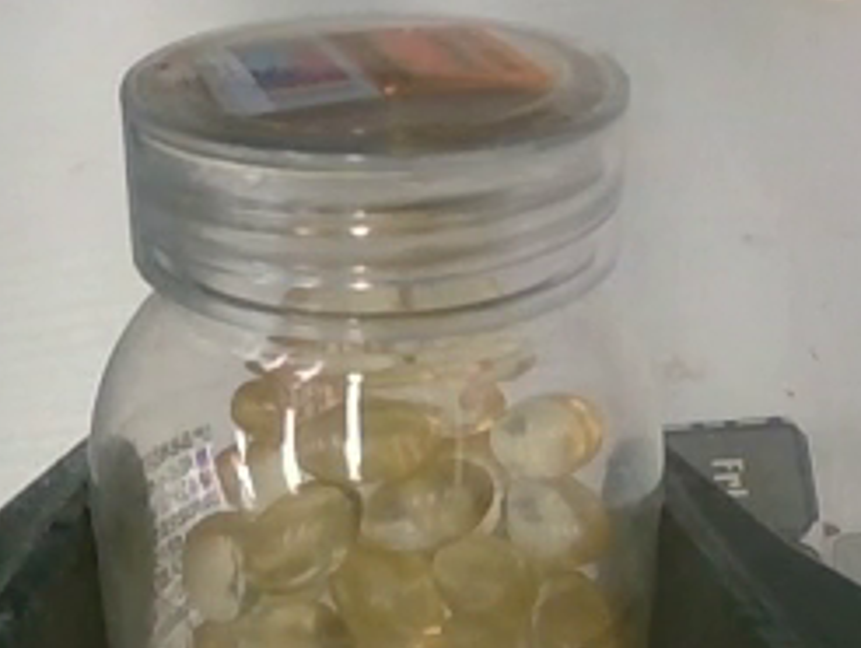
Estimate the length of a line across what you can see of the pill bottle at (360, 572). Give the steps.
Actual span: about 4.7 cm
Opposite edges: (103, 572), (652, 572)
Apparent span = 652 - 103 = 549 px
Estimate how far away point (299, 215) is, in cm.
9.4
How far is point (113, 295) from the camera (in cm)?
37.2
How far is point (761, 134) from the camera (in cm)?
37.0
